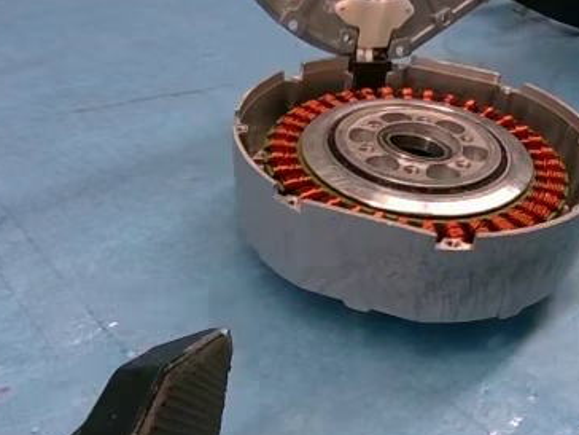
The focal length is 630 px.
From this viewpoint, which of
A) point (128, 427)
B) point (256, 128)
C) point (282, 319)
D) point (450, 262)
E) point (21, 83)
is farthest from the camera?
point (21, 83)

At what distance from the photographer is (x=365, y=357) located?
0.13 m

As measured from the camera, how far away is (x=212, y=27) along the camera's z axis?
27.1 centimetres

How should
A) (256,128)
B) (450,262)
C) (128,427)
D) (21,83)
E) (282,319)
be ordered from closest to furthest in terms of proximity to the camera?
1. (128,427)
2. (450,262)
3. (282,319)
4. (256,128)
5. (21,83)

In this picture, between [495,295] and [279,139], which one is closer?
[495,295]

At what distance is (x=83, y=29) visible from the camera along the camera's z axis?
26.2cm

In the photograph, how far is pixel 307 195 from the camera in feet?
0.45

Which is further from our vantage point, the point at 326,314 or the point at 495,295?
the point at 326,314

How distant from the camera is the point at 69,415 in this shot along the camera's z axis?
0.12 m

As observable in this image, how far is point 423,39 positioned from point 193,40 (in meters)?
0.11

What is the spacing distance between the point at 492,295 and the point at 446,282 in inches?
0.44

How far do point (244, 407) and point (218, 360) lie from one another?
0.02 m

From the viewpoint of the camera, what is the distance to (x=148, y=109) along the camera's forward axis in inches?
8.48

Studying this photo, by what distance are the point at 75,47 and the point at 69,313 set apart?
0.461 feet

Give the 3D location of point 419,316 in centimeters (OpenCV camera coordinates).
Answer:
(2.6, 2.0, 12.6)

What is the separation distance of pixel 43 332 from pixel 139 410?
7.2 centimetres

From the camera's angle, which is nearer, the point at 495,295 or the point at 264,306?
the point at 495,295

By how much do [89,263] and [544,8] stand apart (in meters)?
0.24

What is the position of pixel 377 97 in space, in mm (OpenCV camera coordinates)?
(25, -33, 178)

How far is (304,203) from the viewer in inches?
4.81

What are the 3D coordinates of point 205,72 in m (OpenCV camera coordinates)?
(-0.030, -0.053, 0.238)

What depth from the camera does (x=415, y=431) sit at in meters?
0.12

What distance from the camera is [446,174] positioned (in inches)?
5.64
